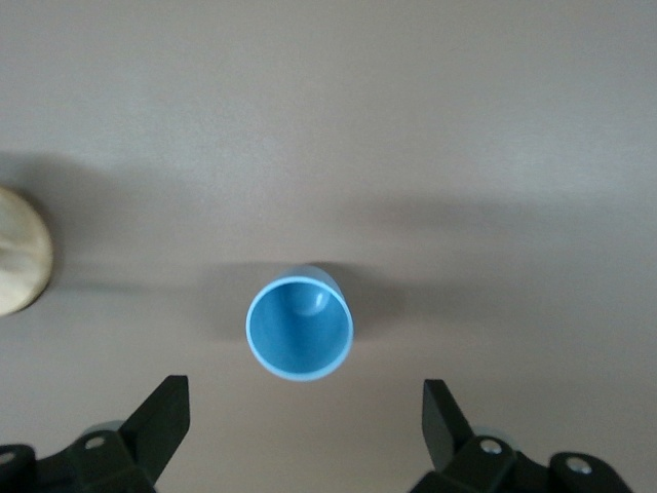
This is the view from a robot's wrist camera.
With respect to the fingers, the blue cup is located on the left.
